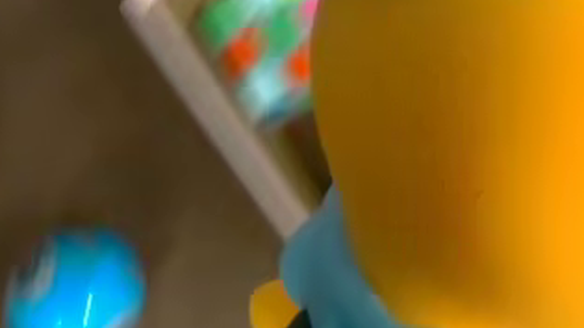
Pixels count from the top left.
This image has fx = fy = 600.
[request] How far does the camera sit from the point at 119,249?
A) 0.56 metres
B) 1.00 metres
C) 0.31 metres
D) 0.17 metres
[reply] C
[request] Estimate the distance between the camera and the point at 75,152.
A) 1.41 metres
B) 0.70 metres
C) 0.35 metres
[reply] C
[request] How much further away from here is the point at 204,167 than the point at 154,37?
A) 0.22 metres
B) 0.10 metres
[reply] B
[request] I'm wondering how far the point at 234,32 is from the point at 119,249.
A) 0.06 metres
B) 0.25 metres
C) 0.12 metres
D) 0.51 metres
[reply] C
[request] Please tell me the depth of the point at 304,97 as seen from the camera.
A) 0.26 metres
B) 0.56 metres
C) 2.47 metres
D) 1.17 metres
[reply] A
[request] the depth at the point at 234,32?
A) 0.27 metres
B) 0.06 metres
C) 0.03 metres
D) 0.13 metres
[reply] A
[request] I'd like to know the distance between the point at 75,152 and the point at 304,97.
A) 0.07 metres
B) 0.33 metres
C) 0.15 metres
[reply] C
[request] How far does the camera sit from the point at 271,23?
A) 0.26 metres
B) 0.41 metres
[reply] A
